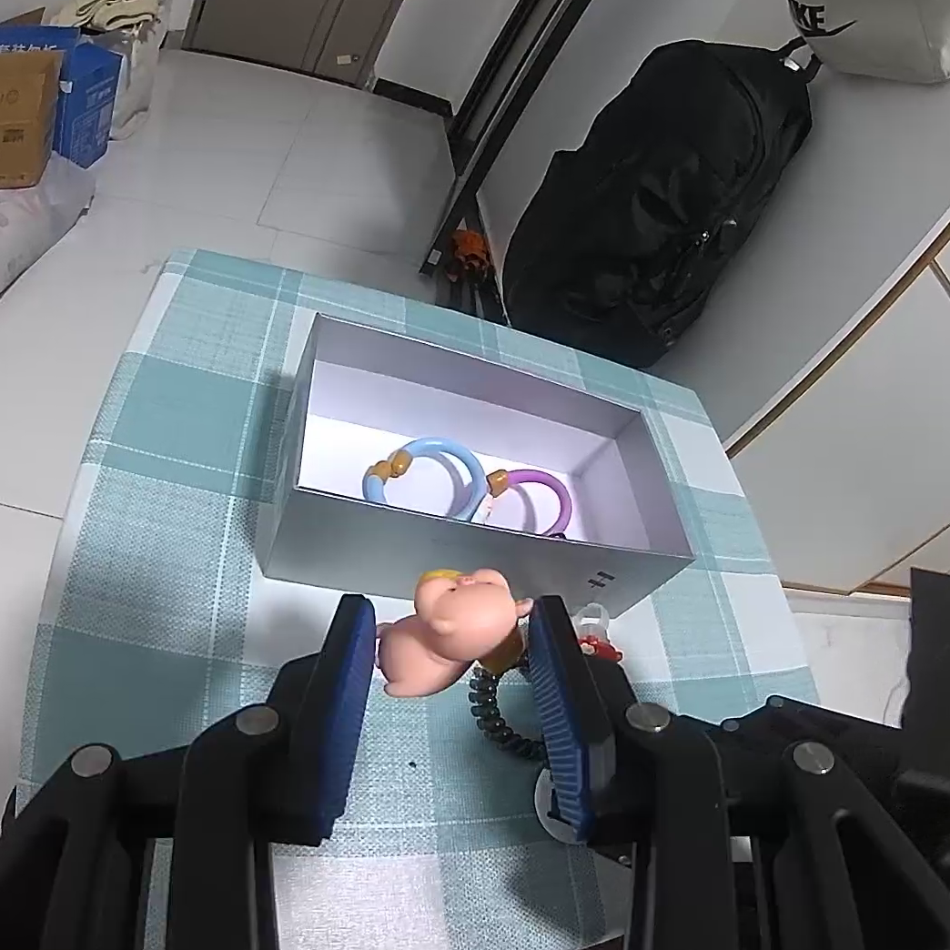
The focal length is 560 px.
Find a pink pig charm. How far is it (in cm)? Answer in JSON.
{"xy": [461, 619], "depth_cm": 11.1}
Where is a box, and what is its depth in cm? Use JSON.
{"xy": [370, 393], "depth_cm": 27.2}
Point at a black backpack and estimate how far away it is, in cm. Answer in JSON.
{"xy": [623, 241], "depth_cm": 52.2}
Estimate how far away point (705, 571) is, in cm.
33.7
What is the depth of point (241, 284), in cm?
31.7
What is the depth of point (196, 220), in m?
1.022
